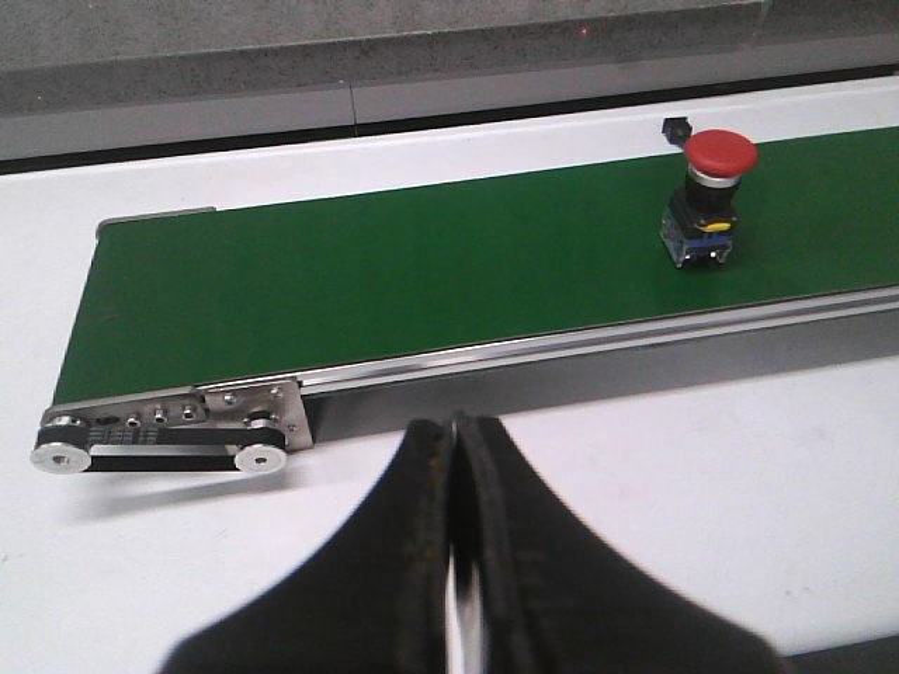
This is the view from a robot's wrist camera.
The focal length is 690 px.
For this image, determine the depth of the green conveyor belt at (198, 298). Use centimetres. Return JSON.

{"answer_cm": 41.3}

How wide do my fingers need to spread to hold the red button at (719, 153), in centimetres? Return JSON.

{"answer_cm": 3.6}

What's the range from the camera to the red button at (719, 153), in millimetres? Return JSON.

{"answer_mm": 364}

